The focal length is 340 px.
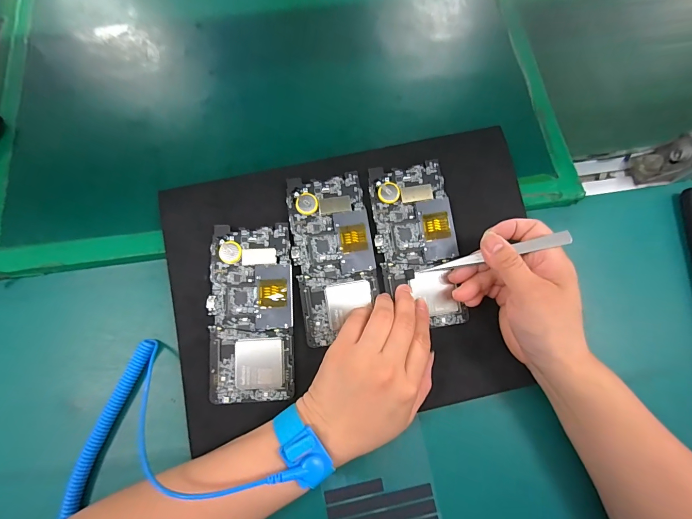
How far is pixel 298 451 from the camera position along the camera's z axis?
0.23m

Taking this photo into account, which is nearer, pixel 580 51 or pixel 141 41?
pixel 141 41

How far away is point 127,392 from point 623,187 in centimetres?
53.2

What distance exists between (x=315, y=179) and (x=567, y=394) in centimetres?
27.4

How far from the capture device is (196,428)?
0.29 m

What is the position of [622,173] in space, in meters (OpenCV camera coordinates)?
(0.303, -0.095, 0.368)

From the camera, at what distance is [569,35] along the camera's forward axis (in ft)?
1.44

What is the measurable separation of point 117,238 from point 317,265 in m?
0.20

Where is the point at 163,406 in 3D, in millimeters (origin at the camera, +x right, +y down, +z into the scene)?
(-167, 134, 307)

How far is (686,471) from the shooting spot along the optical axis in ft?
0.76

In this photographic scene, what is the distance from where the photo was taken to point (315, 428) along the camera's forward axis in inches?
9.66

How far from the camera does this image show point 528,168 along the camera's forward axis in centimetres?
37.8

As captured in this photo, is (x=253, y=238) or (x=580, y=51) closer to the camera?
(x=253, y=238)

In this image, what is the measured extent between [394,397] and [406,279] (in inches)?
4.30

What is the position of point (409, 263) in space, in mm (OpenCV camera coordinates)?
(60, 4, 314)

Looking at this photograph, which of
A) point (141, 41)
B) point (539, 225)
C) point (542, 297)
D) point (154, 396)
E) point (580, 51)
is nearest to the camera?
point (542, 297)

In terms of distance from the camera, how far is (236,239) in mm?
309

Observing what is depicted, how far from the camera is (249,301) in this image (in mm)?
302

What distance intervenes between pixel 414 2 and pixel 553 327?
707 millimetres

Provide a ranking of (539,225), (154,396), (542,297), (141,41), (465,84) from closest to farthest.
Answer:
(542,297)
(539,225)
(154,396)
(141,41)
(465,84)

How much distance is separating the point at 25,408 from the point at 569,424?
53.0cm

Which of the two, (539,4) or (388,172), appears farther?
(539,4)

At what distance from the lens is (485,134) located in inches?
13.14
